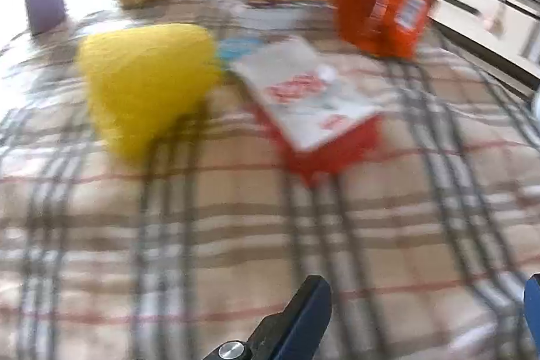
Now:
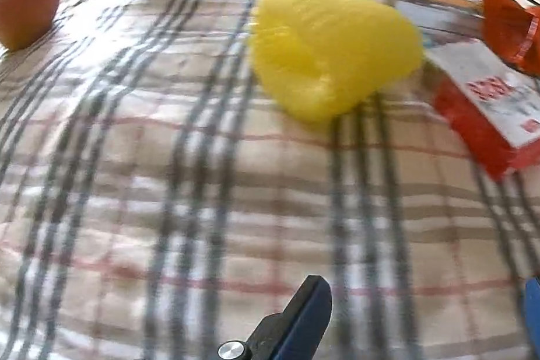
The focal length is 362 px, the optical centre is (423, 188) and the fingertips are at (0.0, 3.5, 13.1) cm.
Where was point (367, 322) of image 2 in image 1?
[154, 348]
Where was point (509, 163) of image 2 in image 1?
[309, 167]
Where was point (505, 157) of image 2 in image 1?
[299, 163]
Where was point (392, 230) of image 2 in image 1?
[183, 257]
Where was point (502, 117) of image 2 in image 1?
[298, 118]
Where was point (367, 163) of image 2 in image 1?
[170, 189]
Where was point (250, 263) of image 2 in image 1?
[76, 296]
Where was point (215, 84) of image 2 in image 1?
[70, 132]
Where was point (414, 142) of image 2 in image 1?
[219, 160]
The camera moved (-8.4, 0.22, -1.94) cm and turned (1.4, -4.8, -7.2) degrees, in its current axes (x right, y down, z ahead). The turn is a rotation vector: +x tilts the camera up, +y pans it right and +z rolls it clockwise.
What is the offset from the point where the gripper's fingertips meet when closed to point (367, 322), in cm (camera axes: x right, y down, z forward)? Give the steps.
Same point in image 1: (154, 348)
Lens distortion: too large to triangulate
Depth: about 13.0 cm
Right of the camera: about -2.2 cm
Down from the camera: about 5.1 cm
Offset = (right, down, depth) - fingertips = (-2.2, 5.1, 13.0) - (0.0, 3.5, 13.1) = (-2.2, 1.6, -0.1) cm
Between the fingers? maybe
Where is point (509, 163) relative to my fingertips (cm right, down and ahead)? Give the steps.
Same point in image 1: (309, 167)
Lens distortion: small
With the camera's turn undone = (309, 167) rotated by (-1.4, 4.8, 7.2) degrees = (344, 164)
Disparity in x = 344 - 509 = -165 px
Pixels from centre = 344 - 423 = -79 px
Depth = (focal length * move right - pixels from centre * move ahead) / disparity = (362 * (-8.4) - (-79) * (-1.94)) / (-165) = (-3040.8 - 153.26) / (-165) = -3194.06 / (-165) = 19.4 cm
Right of the camera = (x - centre x) * depth / focal length = (509 - 423) * 19.4 / 362 = 4.6 cm
Down from the camera = (y - centre y) * depth / focal length = (163 - 188) * 19.4 / 362 = -1.3 cm
Offset = (right, down, depth) - fingertips = (4.6, -1.3, 19.4) - (0.0, 3.5, 13.1) = (4.6, -4.8, 6.3) cm
Between the fingers? no
